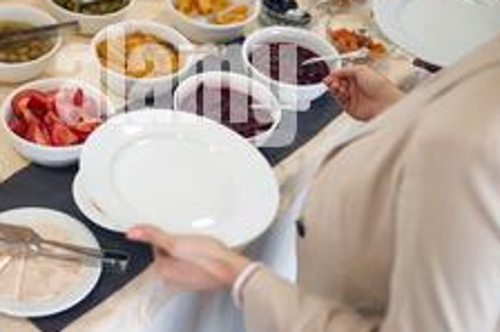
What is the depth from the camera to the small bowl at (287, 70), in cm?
127.0
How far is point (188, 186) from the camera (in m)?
1.052
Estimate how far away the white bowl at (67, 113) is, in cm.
107.0
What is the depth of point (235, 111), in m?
1.198
